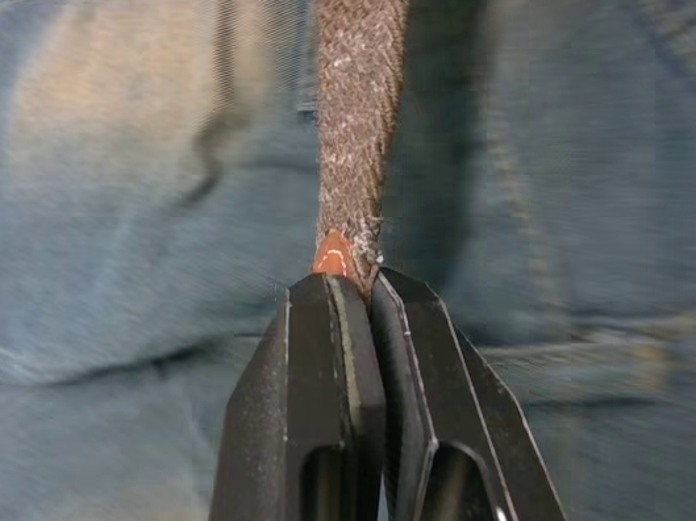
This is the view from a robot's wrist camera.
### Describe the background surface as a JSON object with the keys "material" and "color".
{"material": "denim", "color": "faded blue"}

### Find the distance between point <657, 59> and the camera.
157 millimetres

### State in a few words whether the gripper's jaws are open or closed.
Nearly closed

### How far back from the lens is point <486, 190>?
165 millimetres

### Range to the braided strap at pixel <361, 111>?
101 millimetres

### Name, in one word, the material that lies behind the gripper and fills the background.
Denim

